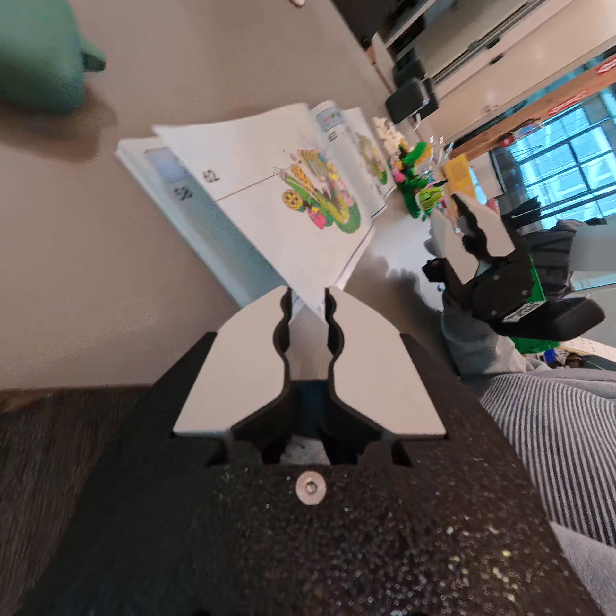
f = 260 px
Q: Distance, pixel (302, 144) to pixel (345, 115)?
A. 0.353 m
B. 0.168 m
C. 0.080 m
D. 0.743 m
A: B
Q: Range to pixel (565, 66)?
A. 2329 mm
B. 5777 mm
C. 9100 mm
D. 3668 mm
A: D
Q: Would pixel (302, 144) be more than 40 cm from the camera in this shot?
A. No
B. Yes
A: A
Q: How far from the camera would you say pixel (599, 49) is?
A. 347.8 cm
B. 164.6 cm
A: A
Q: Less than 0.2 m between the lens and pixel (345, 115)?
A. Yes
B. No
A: B
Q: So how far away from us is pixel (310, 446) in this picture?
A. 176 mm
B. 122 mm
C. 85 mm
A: A
